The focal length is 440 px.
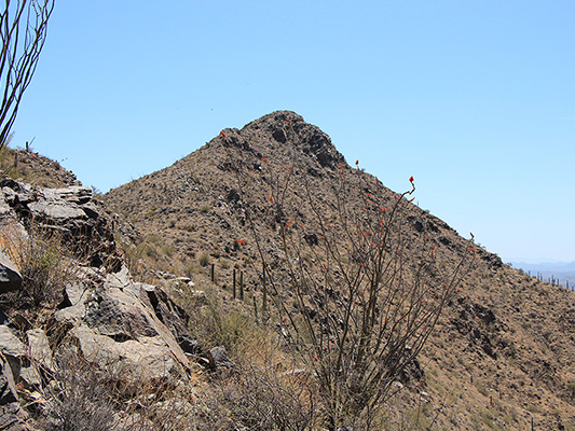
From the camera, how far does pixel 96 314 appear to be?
173 inches

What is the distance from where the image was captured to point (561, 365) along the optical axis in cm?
2996

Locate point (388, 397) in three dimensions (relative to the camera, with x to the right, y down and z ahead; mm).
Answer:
(1260, 2260, 5505)

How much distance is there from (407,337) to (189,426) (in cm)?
301

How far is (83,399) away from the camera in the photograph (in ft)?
10.6

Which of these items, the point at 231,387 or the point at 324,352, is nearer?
the point at 231,387

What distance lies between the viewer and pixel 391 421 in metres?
6.87

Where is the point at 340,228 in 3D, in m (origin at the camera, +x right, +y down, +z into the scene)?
(4.01, 1.02, 33.61)

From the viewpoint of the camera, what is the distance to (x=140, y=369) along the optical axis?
3.92 metres

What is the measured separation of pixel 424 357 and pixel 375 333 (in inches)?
803

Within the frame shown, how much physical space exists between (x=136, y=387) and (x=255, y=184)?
31.6 metres

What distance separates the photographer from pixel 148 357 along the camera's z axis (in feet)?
13.7

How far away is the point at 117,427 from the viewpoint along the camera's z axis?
129 inches

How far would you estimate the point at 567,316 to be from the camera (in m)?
36.0

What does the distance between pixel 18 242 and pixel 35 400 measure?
2.00m

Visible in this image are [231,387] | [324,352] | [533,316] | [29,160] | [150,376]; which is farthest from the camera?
[533,316]

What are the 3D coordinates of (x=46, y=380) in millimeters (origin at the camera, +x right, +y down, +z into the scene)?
(-1885, 1297, 3458)

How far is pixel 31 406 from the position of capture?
3206 millimetres

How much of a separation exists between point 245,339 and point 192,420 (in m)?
2.70

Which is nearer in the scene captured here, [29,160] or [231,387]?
[231,387]

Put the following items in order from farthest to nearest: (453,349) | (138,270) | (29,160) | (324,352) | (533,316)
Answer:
1. (533,316)
2. (453,349)
3. (29,160)
4. (138,270)
5. (324,352)

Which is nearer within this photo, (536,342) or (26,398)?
(26,398)

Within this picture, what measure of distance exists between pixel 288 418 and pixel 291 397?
0.22 m
